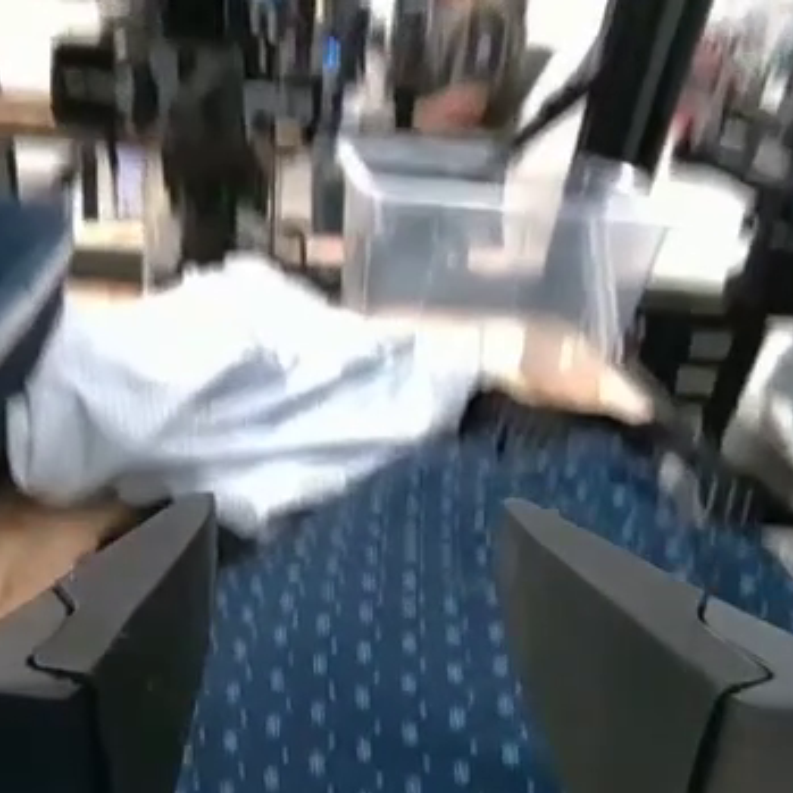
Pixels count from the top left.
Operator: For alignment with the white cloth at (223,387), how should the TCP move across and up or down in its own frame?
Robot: Left: 5.0 centimeters, down: 7.2 centimeters.
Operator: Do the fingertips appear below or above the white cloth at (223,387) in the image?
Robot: Below.
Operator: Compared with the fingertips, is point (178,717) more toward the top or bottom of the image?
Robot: Bottom.
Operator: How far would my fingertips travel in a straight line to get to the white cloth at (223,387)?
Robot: 31.3 centimeters.
